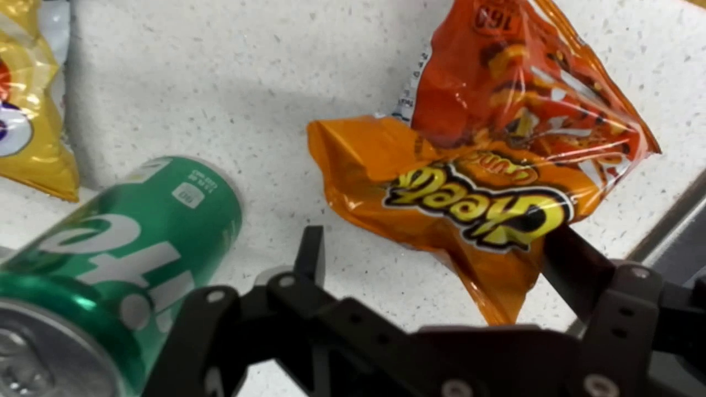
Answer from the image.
(1) Camera-to-green can at x=121, y=253 range? Round it.
Solution: 12 cm
(2) Camera-to-spot at x=368, y=209 range? Round it.
Solution: 13 cm
(3) Camera-to-counter at x=249, y=60 range? Round it.
Solution: 17 cm
(4) Camera-to-spot at x=329, y=221 range? Round it.
Solution: 21 cm
